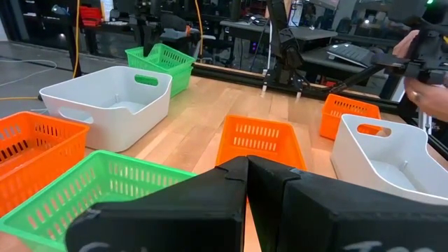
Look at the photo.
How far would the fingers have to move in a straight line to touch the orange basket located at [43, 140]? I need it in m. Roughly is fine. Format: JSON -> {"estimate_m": 0.35}
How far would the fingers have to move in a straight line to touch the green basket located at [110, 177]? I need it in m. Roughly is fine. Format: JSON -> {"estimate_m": 0.22}
